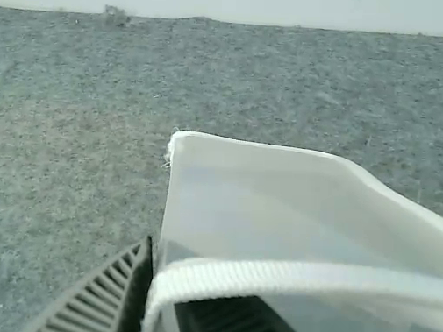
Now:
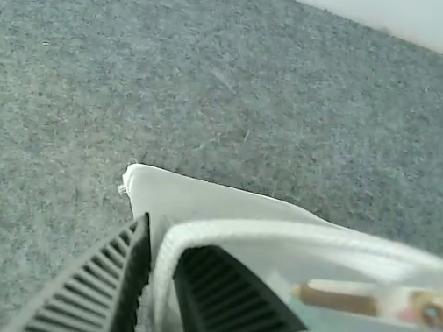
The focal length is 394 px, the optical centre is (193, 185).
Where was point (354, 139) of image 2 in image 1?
out of view
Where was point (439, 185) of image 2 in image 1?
out of view
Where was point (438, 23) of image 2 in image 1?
out of view
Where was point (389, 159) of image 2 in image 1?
out of view
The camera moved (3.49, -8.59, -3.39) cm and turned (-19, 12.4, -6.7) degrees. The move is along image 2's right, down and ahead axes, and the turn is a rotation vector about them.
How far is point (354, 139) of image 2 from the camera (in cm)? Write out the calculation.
In image 1: out of view, so can't triangulate
Depth by eye ≈ 37.7 cm
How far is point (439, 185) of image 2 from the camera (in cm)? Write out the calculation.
In image 1: out of view, so can't triangulate
Depth by eye ≈ 37.8 cm
